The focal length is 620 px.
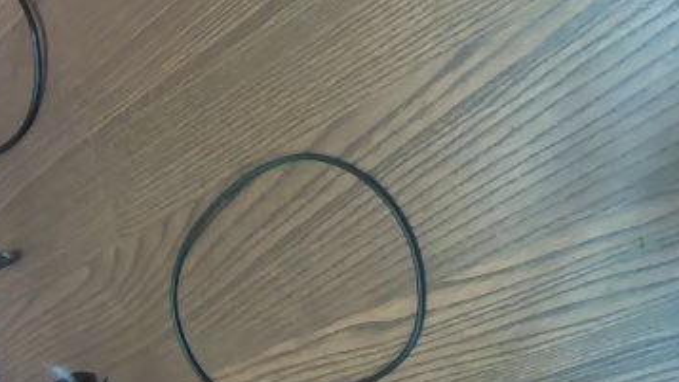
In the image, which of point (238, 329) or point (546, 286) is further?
point (238, 329)

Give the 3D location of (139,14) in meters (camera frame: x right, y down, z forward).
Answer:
(-0.145, -0.131, 0.479)

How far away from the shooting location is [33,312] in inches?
22.73

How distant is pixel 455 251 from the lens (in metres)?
0.365

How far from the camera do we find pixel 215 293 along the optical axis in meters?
0.467

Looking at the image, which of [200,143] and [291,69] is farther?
[200,143]

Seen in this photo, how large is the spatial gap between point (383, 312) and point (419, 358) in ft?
0.120

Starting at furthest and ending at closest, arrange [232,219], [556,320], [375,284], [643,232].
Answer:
[232,219] → [375,284] → [556,320] → [643,232]

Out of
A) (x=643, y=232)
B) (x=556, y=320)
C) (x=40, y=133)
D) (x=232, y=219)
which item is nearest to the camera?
(x=643, y=232)

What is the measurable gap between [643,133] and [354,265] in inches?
7.65

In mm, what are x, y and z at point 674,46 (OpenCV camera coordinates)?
(170, -74, 292)

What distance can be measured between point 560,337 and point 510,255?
0.177 ft

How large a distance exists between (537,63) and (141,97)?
0.299 metres

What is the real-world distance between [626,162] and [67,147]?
17.01 inches

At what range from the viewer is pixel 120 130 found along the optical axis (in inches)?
19.68

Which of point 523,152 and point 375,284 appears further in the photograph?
point 375,284

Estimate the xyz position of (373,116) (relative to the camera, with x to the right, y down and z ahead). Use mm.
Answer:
(22, -46, 385)

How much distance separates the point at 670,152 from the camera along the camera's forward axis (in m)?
0.297

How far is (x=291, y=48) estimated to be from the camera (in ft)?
1.351

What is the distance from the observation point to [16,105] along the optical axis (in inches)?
22.07

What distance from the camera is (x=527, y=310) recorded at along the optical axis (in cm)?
34.5

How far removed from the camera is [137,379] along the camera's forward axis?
1.701ft

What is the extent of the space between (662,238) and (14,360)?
0.558m
